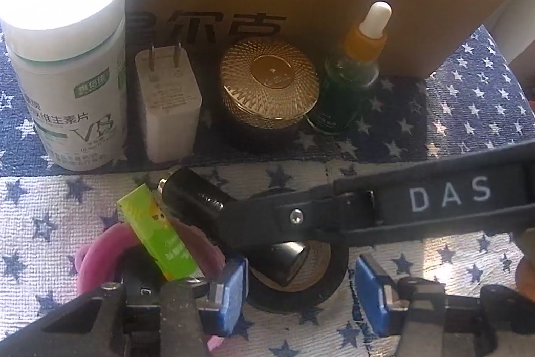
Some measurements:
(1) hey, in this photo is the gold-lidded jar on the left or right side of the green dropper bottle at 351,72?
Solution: Left.
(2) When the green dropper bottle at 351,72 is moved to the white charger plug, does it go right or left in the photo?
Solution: Left.
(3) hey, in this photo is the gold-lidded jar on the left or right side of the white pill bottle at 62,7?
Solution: Right.
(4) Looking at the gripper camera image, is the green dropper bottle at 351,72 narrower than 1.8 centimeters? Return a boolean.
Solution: False
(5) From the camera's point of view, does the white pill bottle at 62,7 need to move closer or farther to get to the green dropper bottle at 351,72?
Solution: Farther.
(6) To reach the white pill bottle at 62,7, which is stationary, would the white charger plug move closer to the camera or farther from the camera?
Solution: Closer.
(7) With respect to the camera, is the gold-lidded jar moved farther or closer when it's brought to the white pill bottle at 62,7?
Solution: Closer.
